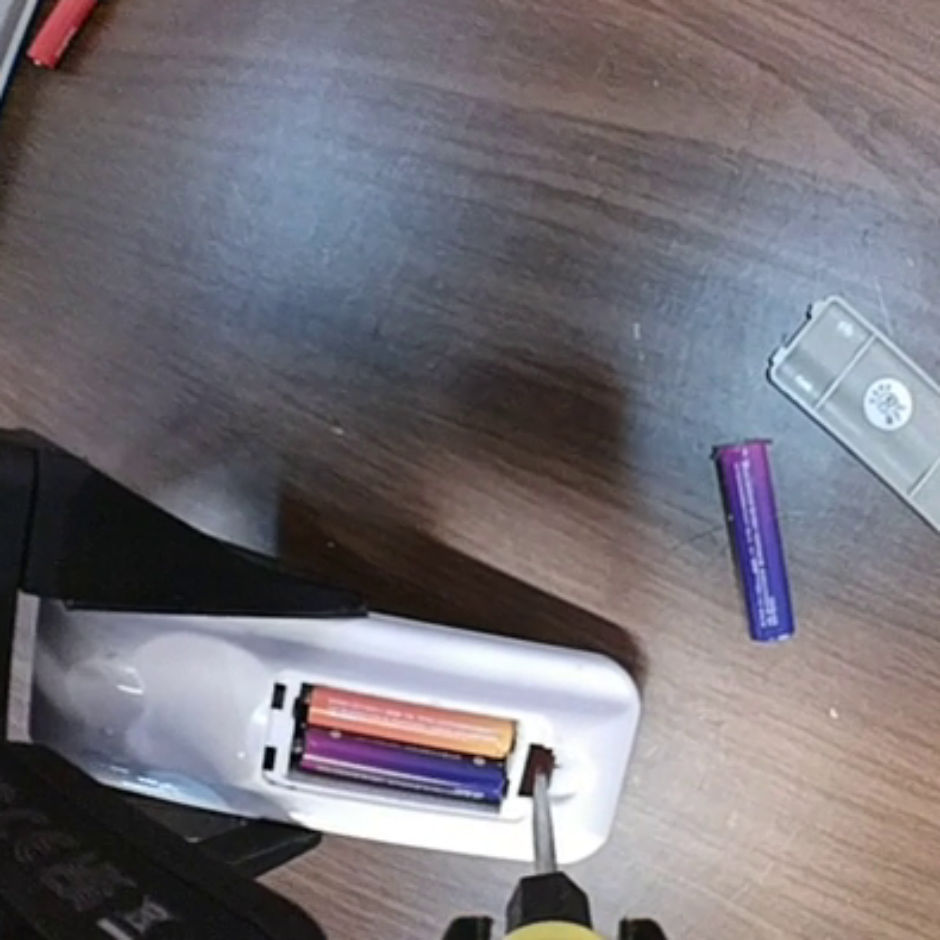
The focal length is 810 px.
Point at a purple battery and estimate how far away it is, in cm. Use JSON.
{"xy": [738, 460], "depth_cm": 16.5}
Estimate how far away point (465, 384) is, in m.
0.181
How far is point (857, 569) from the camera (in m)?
0.173
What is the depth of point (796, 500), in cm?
17.3
